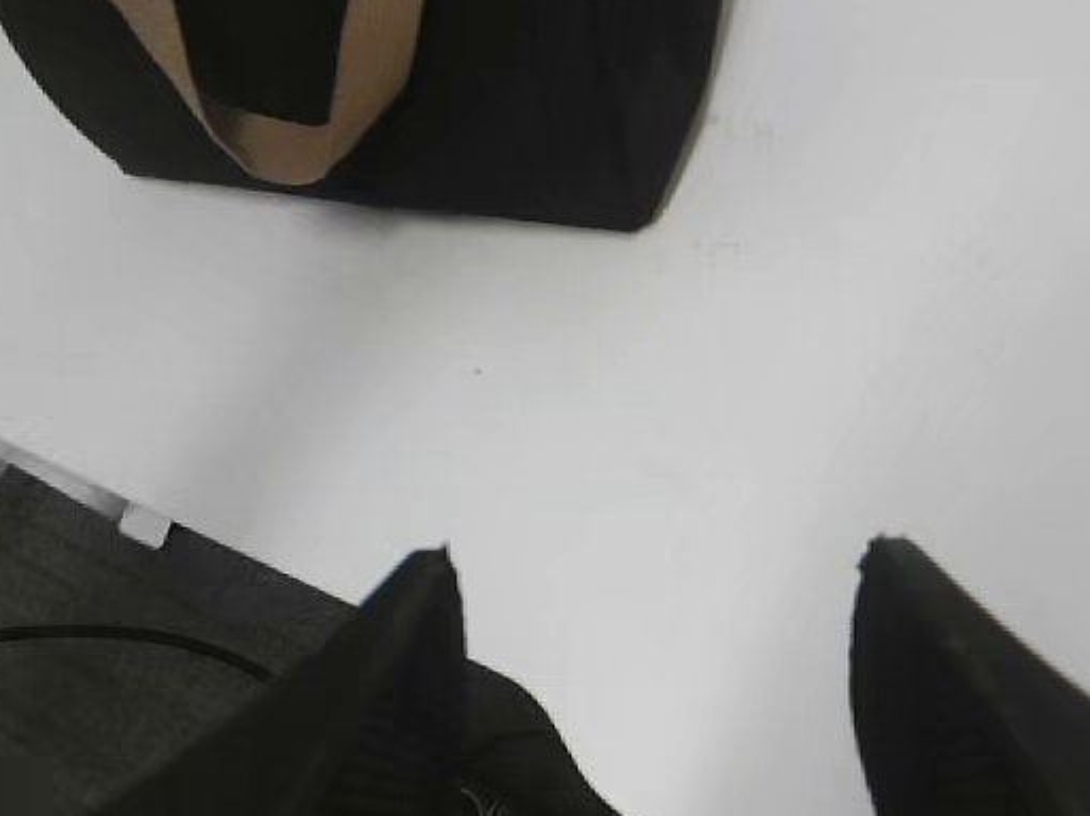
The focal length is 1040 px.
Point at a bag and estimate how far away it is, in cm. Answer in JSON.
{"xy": [521, 79], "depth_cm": 34.8}
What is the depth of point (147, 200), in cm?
45.3
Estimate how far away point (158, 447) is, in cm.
41.2
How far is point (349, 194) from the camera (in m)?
0.422
